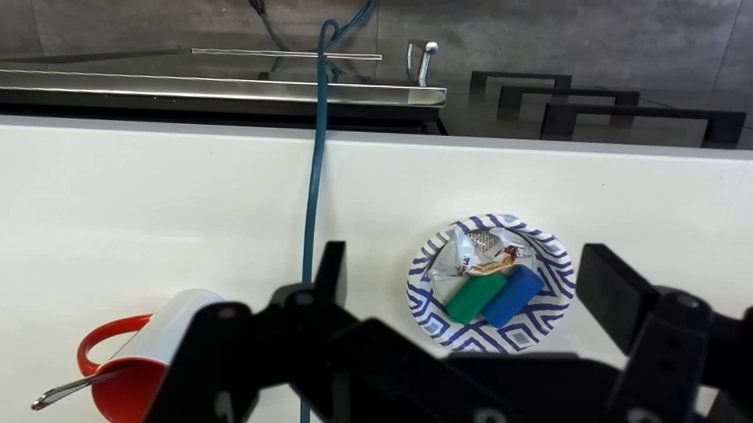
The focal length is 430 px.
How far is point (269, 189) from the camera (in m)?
0.40
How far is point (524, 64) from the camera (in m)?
1.18
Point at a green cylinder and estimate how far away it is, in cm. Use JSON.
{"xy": [482, 286], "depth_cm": 40.5}
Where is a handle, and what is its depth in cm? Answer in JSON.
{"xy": [126, 325], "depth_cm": 41.5}
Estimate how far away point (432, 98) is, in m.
0.42
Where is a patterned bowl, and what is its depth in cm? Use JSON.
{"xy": [474, 336], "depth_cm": 42.8}
